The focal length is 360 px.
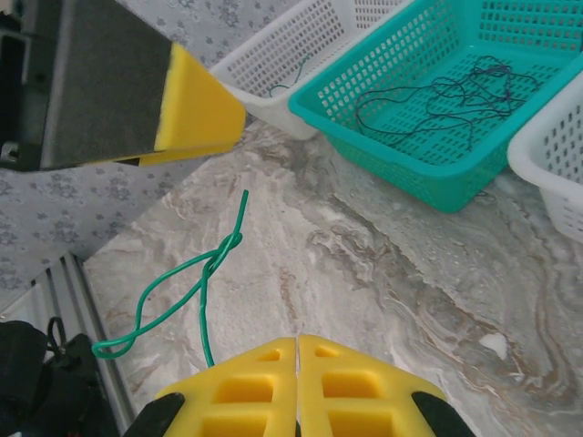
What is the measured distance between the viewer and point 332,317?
0.360 m

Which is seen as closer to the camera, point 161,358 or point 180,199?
point 161,358

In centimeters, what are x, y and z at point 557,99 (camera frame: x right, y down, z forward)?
(21.6, -9.7, 28.7)

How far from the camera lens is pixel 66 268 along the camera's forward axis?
0.600 m

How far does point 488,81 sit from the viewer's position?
484 millimetres

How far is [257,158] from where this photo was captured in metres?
0.585

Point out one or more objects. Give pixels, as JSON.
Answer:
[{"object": "thin green wire", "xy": [182, 282]}]

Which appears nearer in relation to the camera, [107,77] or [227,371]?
[227,371]

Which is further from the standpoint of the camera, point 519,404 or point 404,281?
point 404,281

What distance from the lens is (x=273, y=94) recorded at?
2.273ft

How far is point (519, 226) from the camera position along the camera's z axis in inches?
13.59

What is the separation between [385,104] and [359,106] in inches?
1.86

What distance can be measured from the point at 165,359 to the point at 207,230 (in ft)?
0.604

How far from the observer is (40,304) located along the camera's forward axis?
1.836ft

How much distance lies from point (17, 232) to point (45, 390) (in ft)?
1.072

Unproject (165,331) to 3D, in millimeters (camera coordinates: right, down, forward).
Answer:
(-155, 137, 431)

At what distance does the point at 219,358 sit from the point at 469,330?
249mm

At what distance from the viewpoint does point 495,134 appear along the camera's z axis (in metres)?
0.290
